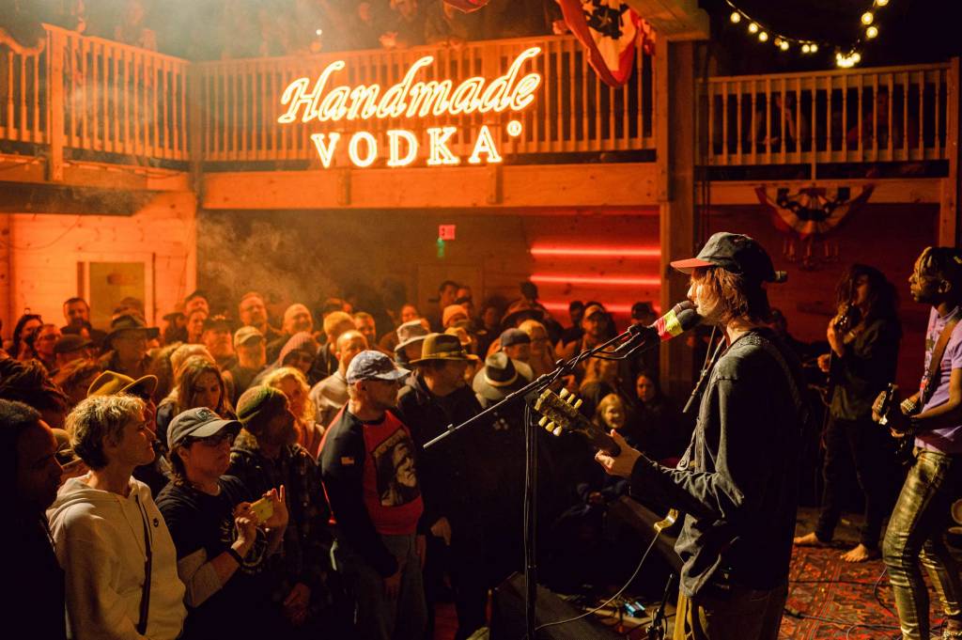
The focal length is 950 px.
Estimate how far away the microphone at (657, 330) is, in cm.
337.3
